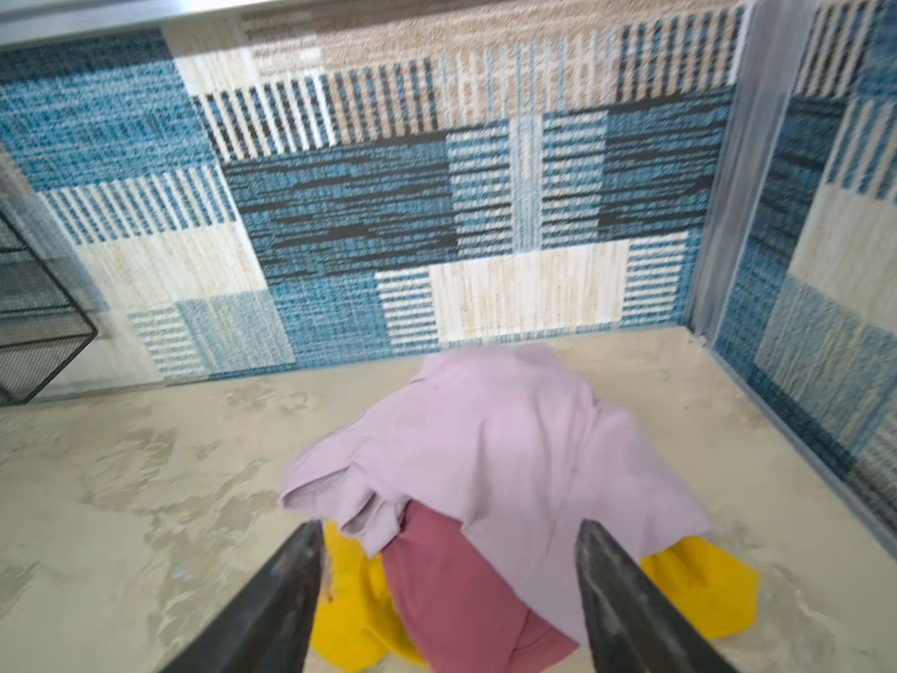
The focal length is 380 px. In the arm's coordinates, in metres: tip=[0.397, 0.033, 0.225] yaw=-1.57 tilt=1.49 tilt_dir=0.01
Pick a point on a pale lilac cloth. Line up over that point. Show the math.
Pale lilac cloth: pixel (495, 440)
Going straight down, the gripper lands: below the picture
Offset right in the picture ≈ 0.020 m
Offset up in the picture ≈ 0.127 m
Picture right, in the arm's axes = (cos(yaw), sin(yaw)) = (cos(-1.57), sin(-1.57)) = (0.001, -1.000)
Picture up, in the arm's axes = (-sin(yaw), cos(yaw)) = (1.000, 0.001)
Move = offset right · picture right + offset up · picture up = 0.020 · (0.001, -1.000) + 0.127 · (1.000, 0.001) = (0.127, -0.020) m
Target = tip + move = (0.397, 0.033) + (0.127, -0.020) = (0.524, 0.013) m
Length of the move = √(0.127² + (-0.020)²) = 0.129 m
Lined up already (within 0.02 m)? 0.129 ≥ 0.02, so no
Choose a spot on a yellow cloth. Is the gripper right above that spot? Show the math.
Yellow cloth: pixel (711, 587)
Going straight down, the gripper lands: below the picture
Offset right in the picture ≈ 0.138 m
Offset up in the picture ≈ 0.062 m
Picture right, in the arm's axes = (cos(yaw), sin(yaw)) = (cos(-1.57), sin(-1.57)) = (0.001, -1.000)
Picture up, in the arm's axes = (-sin(yaw), cos(yaw)) = (1.000, 0.001)
Move = offset right · picture right + offset up · picture up = 0.138 · (0.001, -1.000) + 0.062 · (1.000, 0.001) = (0.062, -0.138) m
Target = tip + move = (0.397, 0.033) + (0.062, -0.138) = (0.459, -0.105) m
Length of the move = √(0.062² + (-0.138)²) = 0.151 m
Lined up (within 0.02 m)? 0.151 ≥ 0.02, so no
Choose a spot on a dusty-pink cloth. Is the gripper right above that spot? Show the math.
Dusty-pink cloth: pixel (472, 627)
Going straight down, the gripper lands: below the picture
Offset right in the picture ≈ -0.006 m
Offset up in the picture ≈ 0.053 m
Picture right, in the arm's axes = (cos(yaw), sin(yaw)) = (cos(-1.57), sin(-1.57)) = (0.001, -1.000)
Picture up, in the arm's axes = (-sin(yaw), cos(yaw)) = (1.000, 0.001)
Move = offset right · picture right + offset up · picture up = -0.006 · (0.001, -1.000) + 0.053 · (1.000, 0.001) = (0.053, 0.006) m
Target = tip + move = (0.397, 0.033) + (0.053, 0.006) = (0.450, 0.039) m
Length of the move = √(0.053² + 0.006²) = 0.053 m
Lined up (within 0.02 m)? 0.053 ≥ 0.02, so no
